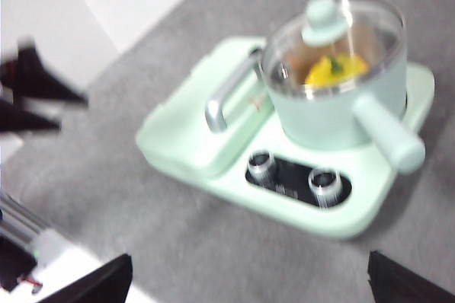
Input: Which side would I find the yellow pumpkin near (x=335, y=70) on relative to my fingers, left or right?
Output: right
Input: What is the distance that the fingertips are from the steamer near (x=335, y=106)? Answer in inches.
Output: 10.2 inches
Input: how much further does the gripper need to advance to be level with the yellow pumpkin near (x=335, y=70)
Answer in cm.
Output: 30.3 centimetres
